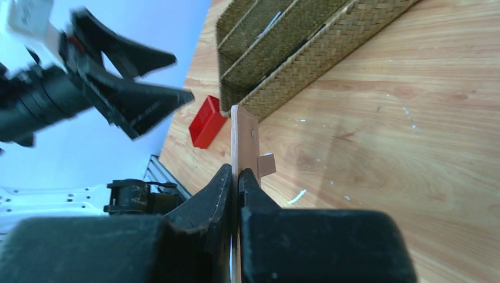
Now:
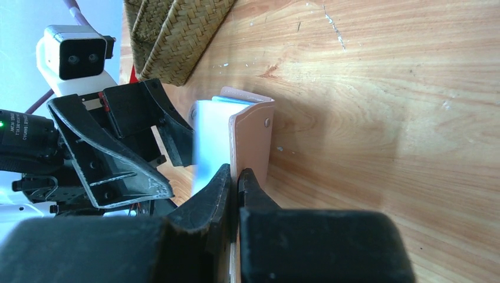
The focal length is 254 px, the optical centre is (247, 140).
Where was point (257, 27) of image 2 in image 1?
[339, 99]
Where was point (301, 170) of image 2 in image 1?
hidden
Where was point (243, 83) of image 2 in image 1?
[318, 139]
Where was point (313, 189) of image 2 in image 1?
hidden
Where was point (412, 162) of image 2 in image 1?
[467, 229]
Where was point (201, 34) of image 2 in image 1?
[287, 93]
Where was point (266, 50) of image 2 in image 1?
[345, 119]
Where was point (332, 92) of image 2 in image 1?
[402, 163]
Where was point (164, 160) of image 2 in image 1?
hidden
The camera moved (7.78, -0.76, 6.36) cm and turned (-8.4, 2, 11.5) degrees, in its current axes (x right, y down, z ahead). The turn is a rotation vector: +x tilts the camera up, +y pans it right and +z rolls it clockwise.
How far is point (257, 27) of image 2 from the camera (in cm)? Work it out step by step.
Match in image 1: (339, 99)
Lens distortion: small
Without the rotation = (339, 99) rotated by (8.4, -2, -11.5) degrees = (319, 43)
Disparity in x = 319 - 257 = 62 px
Pixels from centre = 319 - 247 = 72 px
Depth = (focal length * move right - pixels from centre * move ahead) / disparity = (254 * 7.78 - 72 * 6.36) / 62 = (1976.12 - 457.92) / 62 = 1518.2 / 62 = 24.5 cm
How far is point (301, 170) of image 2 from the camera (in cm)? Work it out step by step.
Match in image 1: hidden, so can't triangulate
Depth ≈ 20.5 cm
